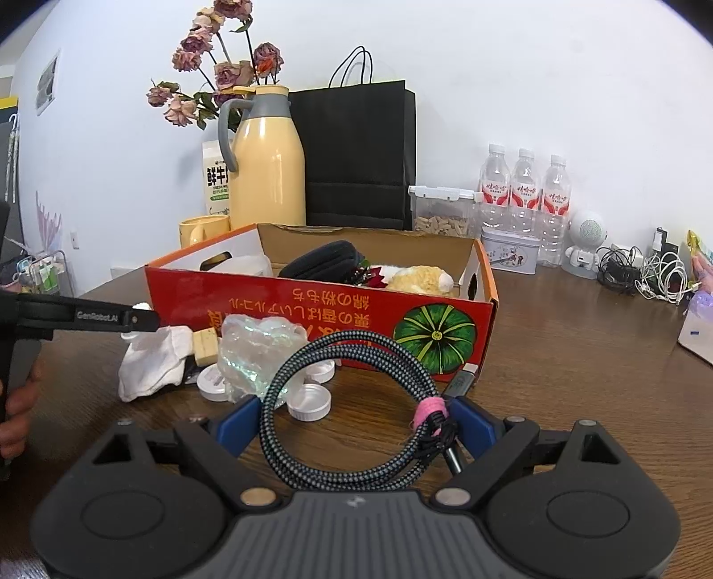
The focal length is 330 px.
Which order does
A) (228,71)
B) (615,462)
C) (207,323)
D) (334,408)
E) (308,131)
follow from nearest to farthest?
(615,462)
(334,408)
(207,323)
(228,71)
(308,131)

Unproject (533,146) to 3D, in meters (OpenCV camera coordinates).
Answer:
(0.351, -0.349, 0.526)

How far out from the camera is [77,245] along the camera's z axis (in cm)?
116.9

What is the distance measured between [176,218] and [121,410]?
0.883 m

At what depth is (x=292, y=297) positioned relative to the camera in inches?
9.69

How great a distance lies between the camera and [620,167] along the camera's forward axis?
0.465 m

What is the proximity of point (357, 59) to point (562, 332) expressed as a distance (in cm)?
66.6

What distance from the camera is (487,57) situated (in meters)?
0.471

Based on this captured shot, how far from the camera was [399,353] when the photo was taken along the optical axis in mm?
150

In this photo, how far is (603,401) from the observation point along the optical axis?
0.214 meters

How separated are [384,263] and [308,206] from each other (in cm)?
26.9

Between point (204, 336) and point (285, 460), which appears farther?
point (204, 336)

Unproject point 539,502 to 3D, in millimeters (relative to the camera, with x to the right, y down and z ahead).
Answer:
(35, 34, 49)

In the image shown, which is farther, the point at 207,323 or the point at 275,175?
the point at 275,175

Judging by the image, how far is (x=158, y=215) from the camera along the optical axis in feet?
2.995

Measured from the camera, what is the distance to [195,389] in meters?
0.230

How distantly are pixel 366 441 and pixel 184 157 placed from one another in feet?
3.177

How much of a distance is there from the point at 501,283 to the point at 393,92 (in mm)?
373

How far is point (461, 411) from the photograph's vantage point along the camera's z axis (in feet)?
0.396

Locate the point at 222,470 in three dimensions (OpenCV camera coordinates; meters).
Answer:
(-0.030, 0.033, 0.064)

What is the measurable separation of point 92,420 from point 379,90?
62.1cm

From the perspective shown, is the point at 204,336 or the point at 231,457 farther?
the point at 204,336

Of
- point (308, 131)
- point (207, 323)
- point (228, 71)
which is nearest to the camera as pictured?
point (207, 323)
